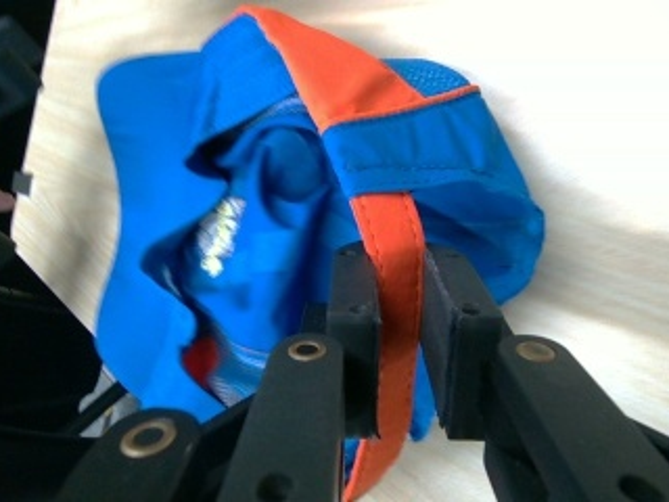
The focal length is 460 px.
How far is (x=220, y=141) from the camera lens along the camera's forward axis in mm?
196

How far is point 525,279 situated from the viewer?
0.118 m

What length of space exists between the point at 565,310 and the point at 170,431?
0.359ft

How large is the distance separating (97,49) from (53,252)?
17.0 centimetres

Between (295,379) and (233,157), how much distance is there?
5.71 inches

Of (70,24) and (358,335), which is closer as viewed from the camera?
(358,335)

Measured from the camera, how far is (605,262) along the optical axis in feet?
0.392

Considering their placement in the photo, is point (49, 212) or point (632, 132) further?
point (49, 212)

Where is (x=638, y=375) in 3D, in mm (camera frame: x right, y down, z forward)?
(78, 32, 112)

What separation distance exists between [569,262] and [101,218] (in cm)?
31.4

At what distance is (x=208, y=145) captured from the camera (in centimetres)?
20.1

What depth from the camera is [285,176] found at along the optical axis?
0.179 metres

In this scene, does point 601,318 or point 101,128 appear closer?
point 601,318

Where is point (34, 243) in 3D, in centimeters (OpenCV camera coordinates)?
(-27.3, -0.7, 42.5)

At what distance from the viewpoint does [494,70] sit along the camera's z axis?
145mm

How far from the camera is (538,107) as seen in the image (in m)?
0.134

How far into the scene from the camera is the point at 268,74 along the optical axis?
0.174 m

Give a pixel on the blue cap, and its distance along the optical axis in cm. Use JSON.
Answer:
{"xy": [260, 189], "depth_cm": 18.1}
